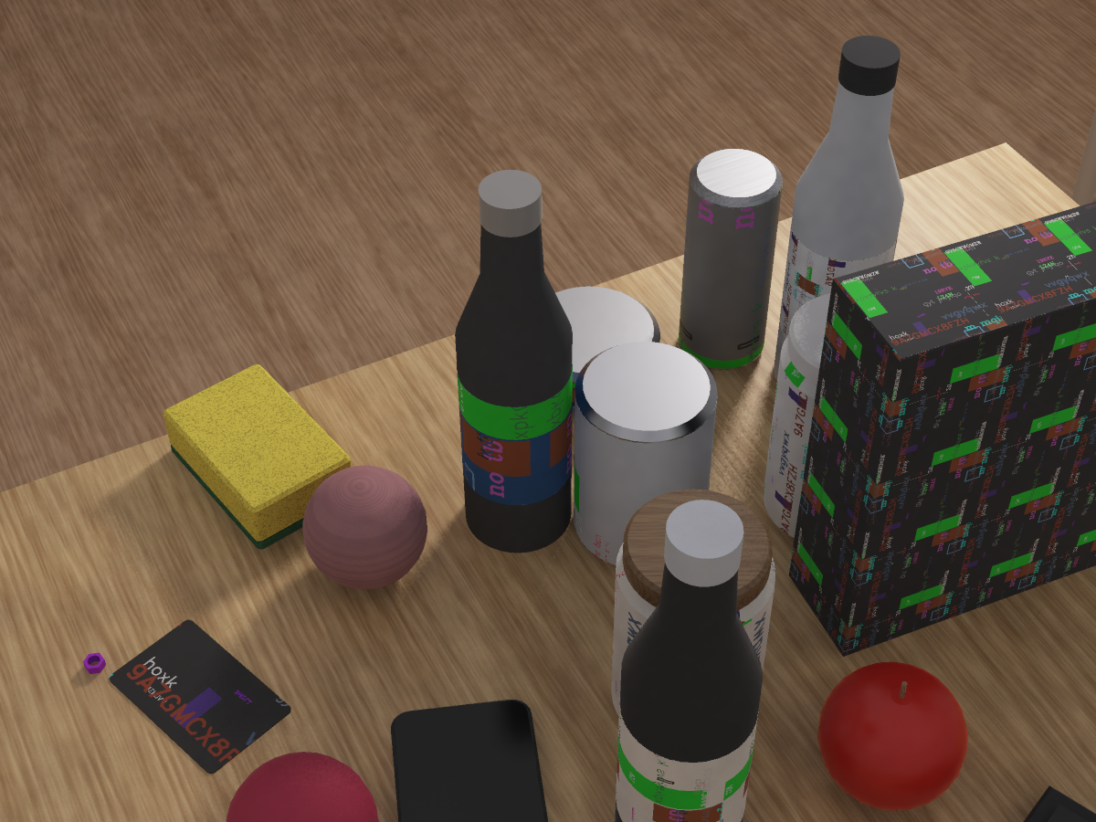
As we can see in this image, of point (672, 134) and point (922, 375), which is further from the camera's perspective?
point (672, 134)

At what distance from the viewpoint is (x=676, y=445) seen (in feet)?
2.88

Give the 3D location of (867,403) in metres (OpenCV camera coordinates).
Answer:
(0.147, -0.004, 0.796)

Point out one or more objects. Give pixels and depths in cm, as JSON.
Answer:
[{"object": "sponge", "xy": [254, 452], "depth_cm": 96.7}, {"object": "card", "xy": [200, 696], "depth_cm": 89.2}]

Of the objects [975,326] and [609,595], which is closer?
[975,326]

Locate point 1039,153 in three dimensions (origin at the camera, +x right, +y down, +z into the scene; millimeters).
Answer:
(753, -393, 2644)

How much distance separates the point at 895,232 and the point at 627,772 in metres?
0.36

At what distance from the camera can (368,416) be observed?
3.393 feet

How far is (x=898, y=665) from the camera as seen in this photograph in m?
0.83

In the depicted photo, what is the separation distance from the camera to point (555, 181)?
2.60m

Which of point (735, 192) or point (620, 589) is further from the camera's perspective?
point (735, 192)

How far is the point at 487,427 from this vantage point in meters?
0.89

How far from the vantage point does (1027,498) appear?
873 millimetres

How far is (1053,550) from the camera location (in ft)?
3.02

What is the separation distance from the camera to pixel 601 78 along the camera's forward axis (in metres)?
2.79

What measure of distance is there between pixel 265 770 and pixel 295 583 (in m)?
0.17

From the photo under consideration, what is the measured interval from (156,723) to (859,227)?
1.492 feet

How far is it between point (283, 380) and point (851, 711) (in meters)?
1.58
